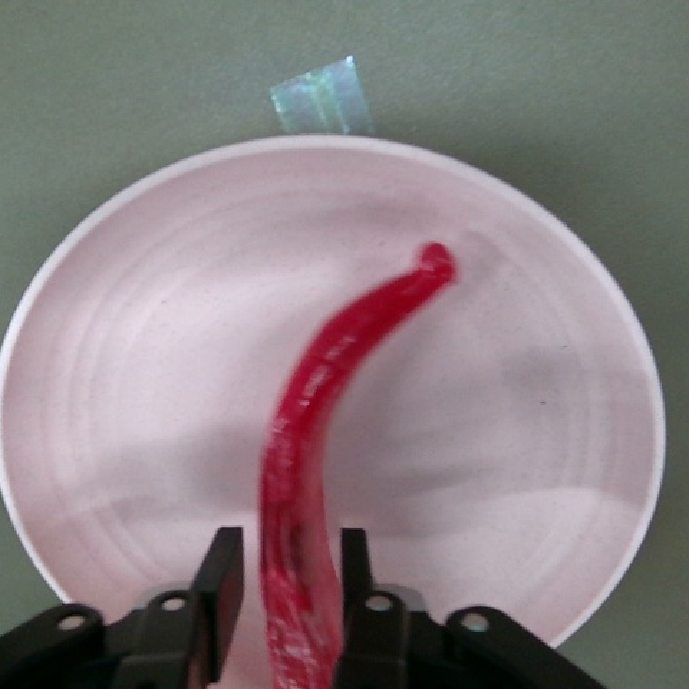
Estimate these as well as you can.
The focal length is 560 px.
Distance the end effector must still advance to come level with the pink plate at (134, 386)? I need it in mm.
=> 14mm
Distance the end effector must still advance to come level with the red chili pepper? I need it in mm.
=> 7mm
Hey, is the hand aimed at the red chili pepper to within about 50mm?
(A) No
(B) Yes
=> B
How far do I need to slide sideways to line up with the pink plate?
(A) left 49mm
(B) right 49mm
=> A
wrist cam: the pink plate above or below the jaws' center line, how far
(A) up 50mm
(B) down 50mm
=> A
